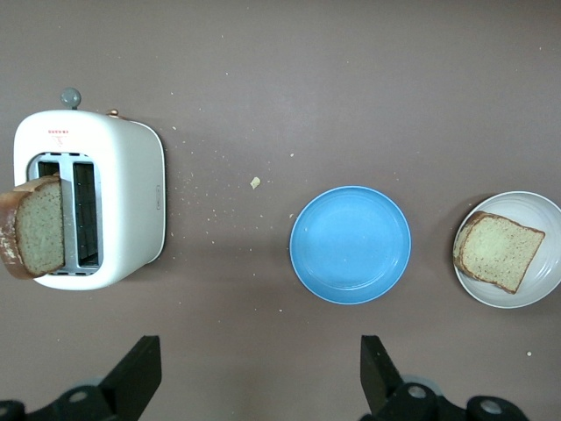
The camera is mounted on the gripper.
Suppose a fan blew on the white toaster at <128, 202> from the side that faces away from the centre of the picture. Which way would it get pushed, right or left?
right
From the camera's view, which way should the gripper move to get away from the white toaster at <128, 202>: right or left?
right
